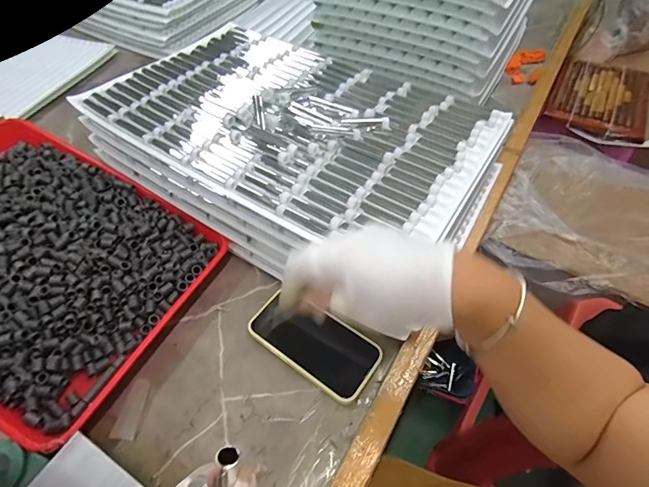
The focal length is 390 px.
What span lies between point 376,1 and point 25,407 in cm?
69.7

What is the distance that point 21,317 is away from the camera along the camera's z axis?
16.41 inches

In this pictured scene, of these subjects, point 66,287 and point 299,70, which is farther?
point 299,70

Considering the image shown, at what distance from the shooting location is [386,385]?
417 mm

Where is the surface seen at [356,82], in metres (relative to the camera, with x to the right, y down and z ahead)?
(0.047, -0.233, 0.570)

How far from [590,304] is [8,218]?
0.905m

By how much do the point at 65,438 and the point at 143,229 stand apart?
0.235 m

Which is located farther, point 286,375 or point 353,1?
point 353,1

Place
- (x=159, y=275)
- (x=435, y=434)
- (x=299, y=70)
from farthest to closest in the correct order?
(x=435, y=434)
(x=299, y=70)
(x=159, y=275)

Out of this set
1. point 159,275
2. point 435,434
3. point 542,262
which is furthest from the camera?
point 435,434

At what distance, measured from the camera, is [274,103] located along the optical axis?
501 millimetres

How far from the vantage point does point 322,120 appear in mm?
487

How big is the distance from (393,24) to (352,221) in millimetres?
400

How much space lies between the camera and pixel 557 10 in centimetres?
105.1

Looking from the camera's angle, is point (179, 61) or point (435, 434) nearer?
point (179, 61)

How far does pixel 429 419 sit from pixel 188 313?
31.55 inches

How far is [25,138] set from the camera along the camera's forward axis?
575mm

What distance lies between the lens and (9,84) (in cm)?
85.0

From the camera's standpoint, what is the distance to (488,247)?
82.0 centimetres

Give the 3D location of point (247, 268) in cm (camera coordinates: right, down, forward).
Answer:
(-10.4, 3.3, 52.8)

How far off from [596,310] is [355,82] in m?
0.583

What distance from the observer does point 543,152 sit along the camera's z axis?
0.931m

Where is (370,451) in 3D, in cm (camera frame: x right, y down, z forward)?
(4.4, 19.9, 37.5)
